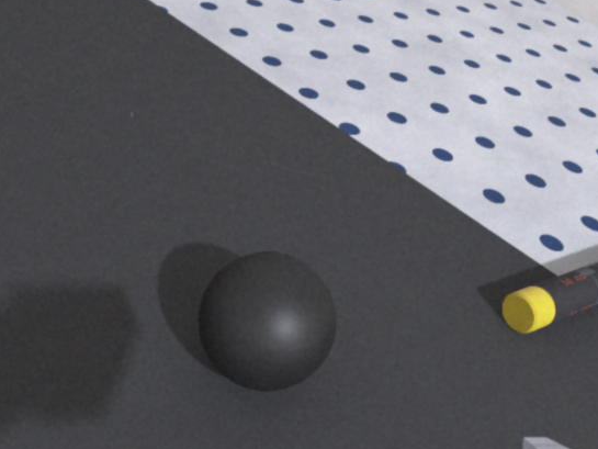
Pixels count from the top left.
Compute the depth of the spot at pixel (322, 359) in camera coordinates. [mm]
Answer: I'd estimate 211 millimetres.
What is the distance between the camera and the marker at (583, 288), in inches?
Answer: Around 11.4 inches.
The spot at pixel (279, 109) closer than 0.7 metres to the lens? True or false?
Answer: True
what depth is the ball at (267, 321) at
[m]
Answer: Approximately 0.196 metres.
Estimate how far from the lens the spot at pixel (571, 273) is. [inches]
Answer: Close to 11.7 inches.
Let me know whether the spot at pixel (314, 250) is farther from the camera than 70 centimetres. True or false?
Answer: False
